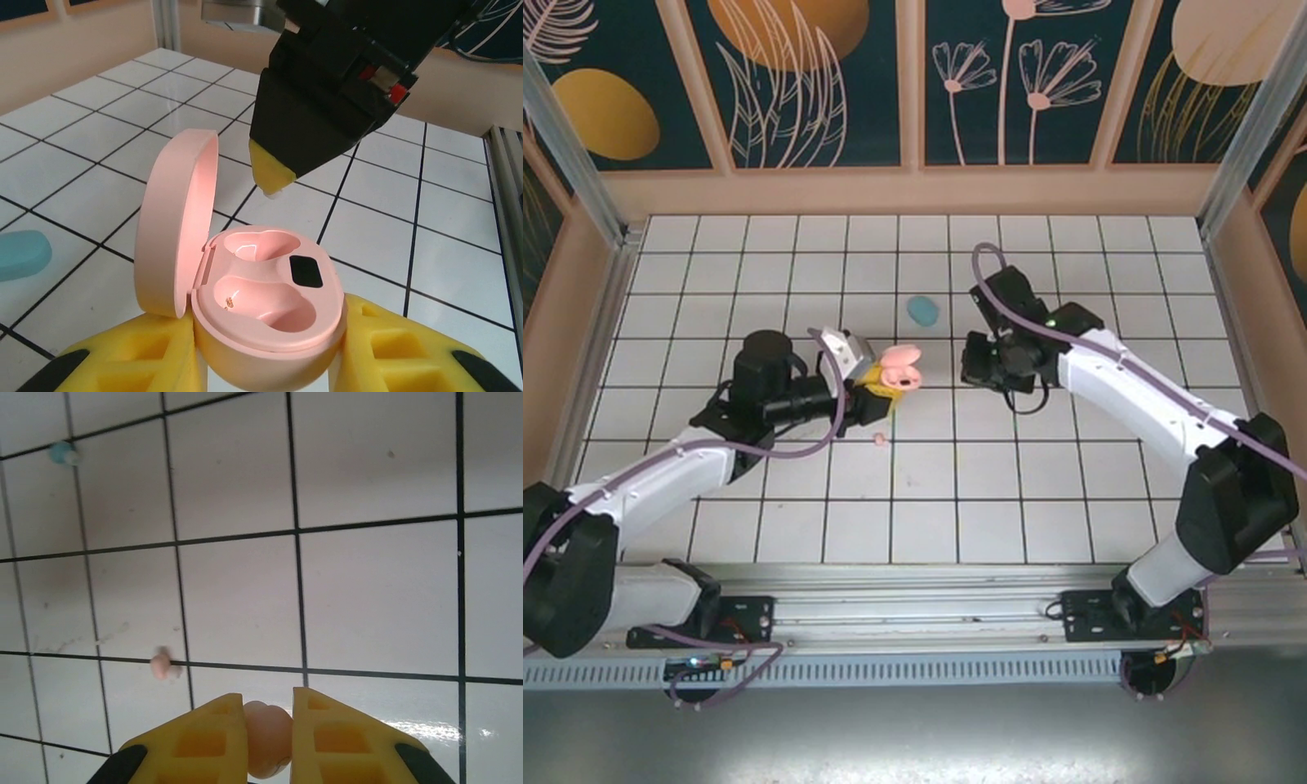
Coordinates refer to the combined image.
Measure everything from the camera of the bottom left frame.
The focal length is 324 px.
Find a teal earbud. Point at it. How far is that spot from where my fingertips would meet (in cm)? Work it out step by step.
Where the fingertips would meet: pixel (268, 710), depth: about 9.3 cm
Teal earbud: pixel (61, 452), depth: about 27.6 cm
Forward = object depth - fingertip depth = 27.6 - 9.3 = 18.3 cm
Right of the fingertips: about -17.4 cm
Down from the fingertips: about -15.5 cm
Straight-line distance = sqrt(forward^2 + right^2 + down^2) = sqrt(18.3^2 + (-17.4)^2 + (-15.5)^2) = 29.6 cm
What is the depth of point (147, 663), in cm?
28.5
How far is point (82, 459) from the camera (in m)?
0.28
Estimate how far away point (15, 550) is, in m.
0.33
